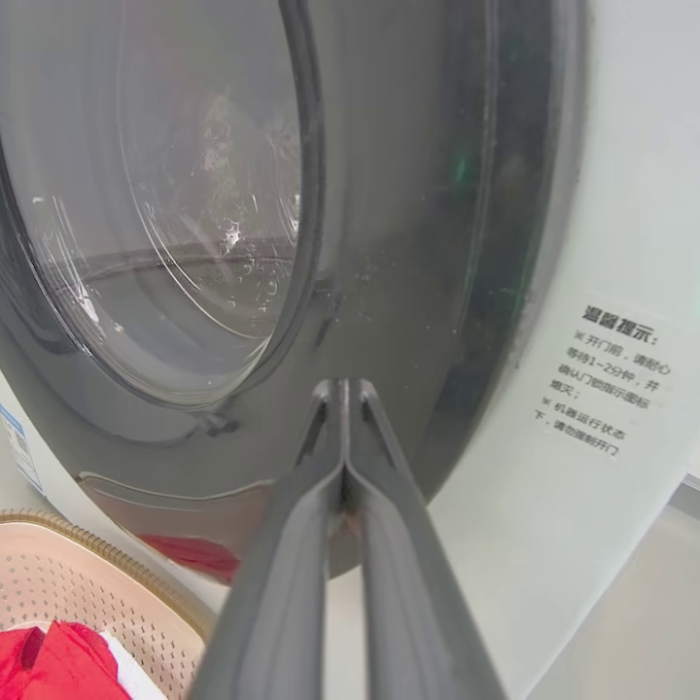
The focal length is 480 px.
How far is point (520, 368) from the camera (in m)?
0.168
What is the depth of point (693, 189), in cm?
12.7
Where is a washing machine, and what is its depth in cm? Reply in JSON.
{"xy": [486, 205], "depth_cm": 13.0}
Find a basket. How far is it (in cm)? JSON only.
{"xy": [24, 570], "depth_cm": 40.4}
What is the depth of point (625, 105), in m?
0.129
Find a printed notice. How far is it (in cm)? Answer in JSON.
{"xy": [612, 382], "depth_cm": 15.3}
